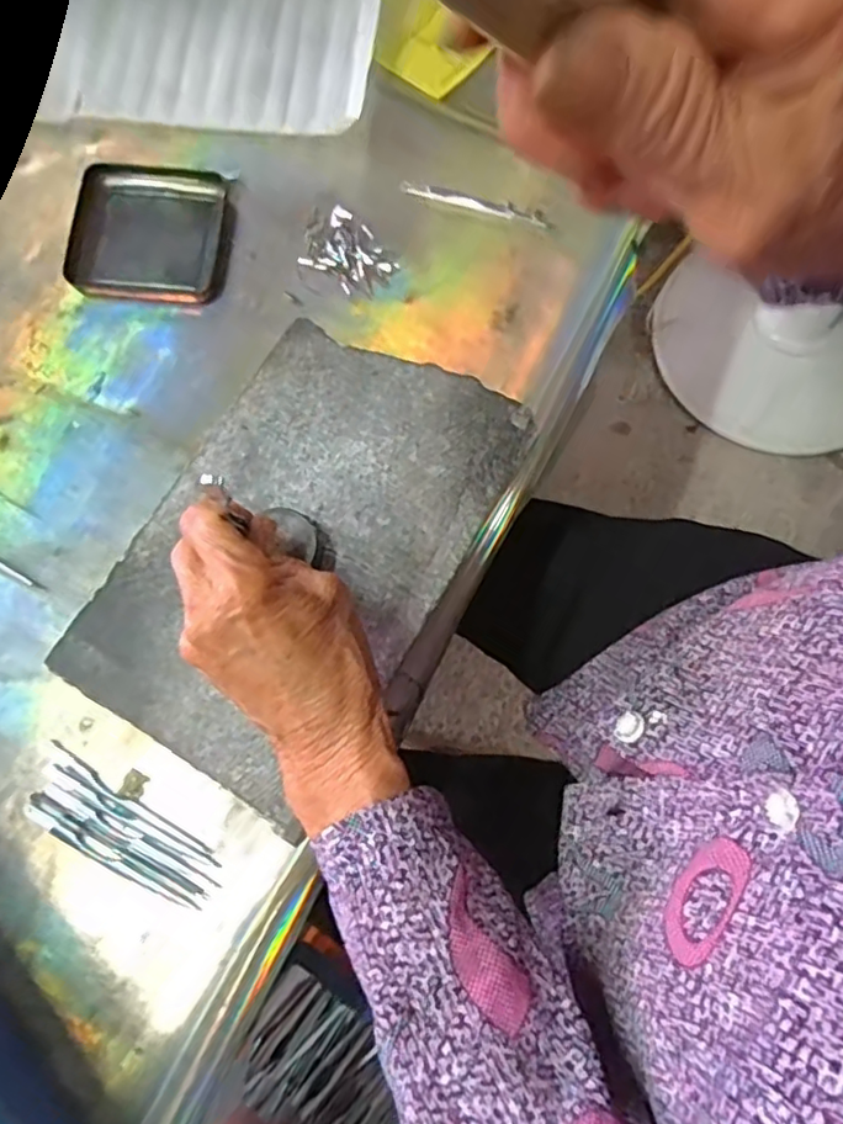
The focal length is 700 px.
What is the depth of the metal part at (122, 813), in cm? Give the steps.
Edges: (45, 785), (220, 885)
Real size: about 10.8 cm
Size in the image = sqrt((220 - 45)^2 + (885 - 785)^2) = 202 px
Depth = focal length * real size / size in the image = 700 * 10.8 / 202 = 37.4 cm
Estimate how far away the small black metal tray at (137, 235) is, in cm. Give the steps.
Edges: (69, 235), (233, 235)
Real size: about 11.2 cm
Size in the image = 233 - 69 = 164 px
Depth = focal length * real size / size in the image = 700 * 11.2 / 164 = 47.8 cm
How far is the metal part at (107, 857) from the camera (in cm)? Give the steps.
Edges: (30, 799), (208, 899)
Real size: about 10.7 cm
Size in the image = sqrt((208 - 30)^2 + (899 - 799)^2) = 204 px
Depth = focal length * real size / size in the image = 700 * 10.7 / 204 = 36.7 cm
